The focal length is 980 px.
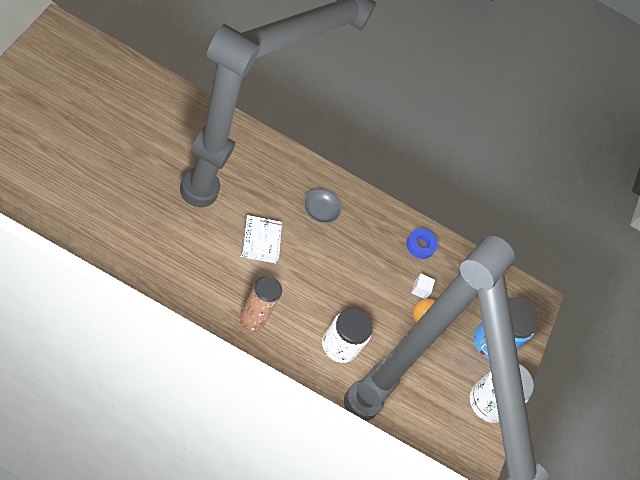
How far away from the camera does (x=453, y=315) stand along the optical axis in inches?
59.36

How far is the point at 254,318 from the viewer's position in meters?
1.848

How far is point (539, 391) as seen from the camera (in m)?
2.998

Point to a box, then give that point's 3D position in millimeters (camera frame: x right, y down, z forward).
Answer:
(261, 239), at (-117, -1, 1970)

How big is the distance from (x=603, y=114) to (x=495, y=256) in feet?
8.148

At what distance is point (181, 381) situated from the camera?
5.285 ft

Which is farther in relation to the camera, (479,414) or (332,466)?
(479,414)

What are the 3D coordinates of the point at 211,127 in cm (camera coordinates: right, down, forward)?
(-19.4, -20.1, 176.1)

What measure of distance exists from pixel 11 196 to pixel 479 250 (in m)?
0.963

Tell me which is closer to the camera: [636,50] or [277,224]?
[277,224]

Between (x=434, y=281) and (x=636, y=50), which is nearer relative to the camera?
(x=434, y=281)

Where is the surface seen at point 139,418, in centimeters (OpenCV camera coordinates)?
(-33.2, 32.8, 181.1)

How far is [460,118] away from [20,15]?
1.566 meters

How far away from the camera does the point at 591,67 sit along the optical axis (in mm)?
3791

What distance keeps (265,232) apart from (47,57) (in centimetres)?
60.2

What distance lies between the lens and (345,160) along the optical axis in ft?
10.589

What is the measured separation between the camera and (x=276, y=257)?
196.3 cm

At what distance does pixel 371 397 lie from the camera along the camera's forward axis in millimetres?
1784
